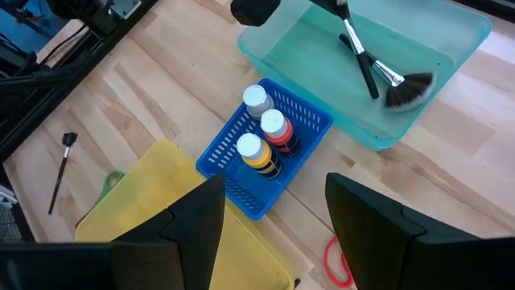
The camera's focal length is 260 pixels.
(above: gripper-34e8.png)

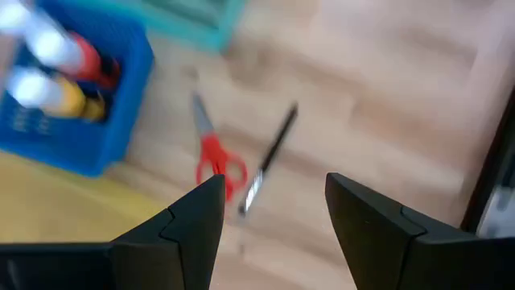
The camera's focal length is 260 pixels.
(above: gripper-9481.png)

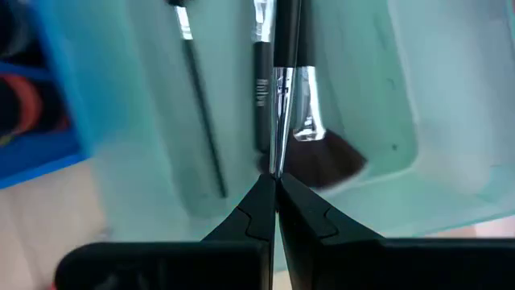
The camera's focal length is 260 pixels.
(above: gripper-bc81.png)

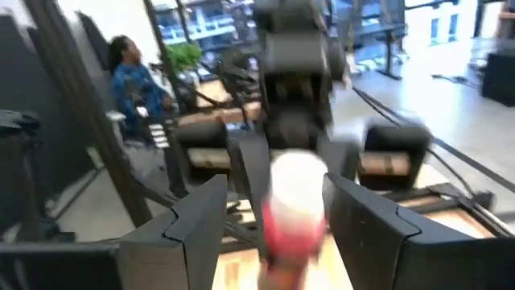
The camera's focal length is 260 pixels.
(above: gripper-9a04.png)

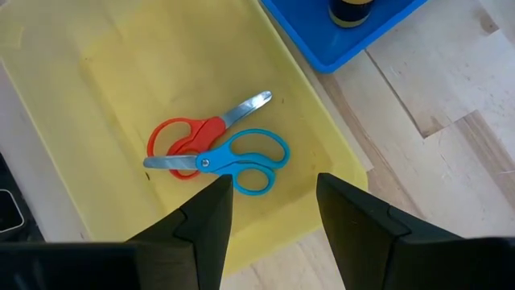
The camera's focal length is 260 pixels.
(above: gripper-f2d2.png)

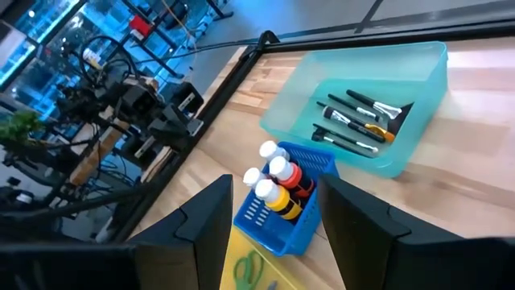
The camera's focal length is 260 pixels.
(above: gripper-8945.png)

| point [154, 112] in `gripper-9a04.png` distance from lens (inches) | 67.7 |
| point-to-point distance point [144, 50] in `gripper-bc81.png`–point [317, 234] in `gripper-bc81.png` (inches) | 6.5 |
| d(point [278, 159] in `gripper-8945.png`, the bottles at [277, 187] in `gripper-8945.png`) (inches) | 1.4 |
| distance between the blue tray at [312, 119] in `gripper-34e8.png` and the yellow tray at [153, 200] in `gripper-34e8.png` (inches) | 10.8 |
